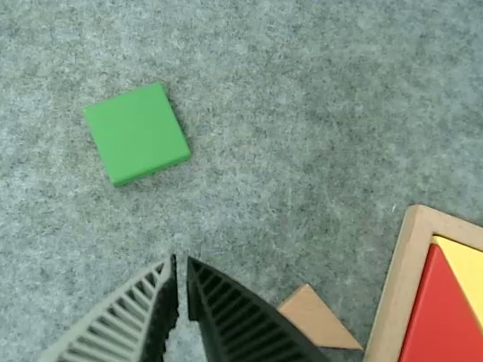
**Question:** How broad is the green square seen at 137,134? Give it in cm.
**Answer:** 4

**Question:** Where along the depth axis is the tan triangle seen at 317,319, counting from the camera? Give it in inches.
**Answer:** 7

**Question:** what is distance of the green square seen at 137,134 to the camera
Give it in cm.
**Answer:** 17

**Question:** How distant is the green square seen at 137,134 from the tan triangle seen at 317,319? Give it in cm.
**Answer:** 11

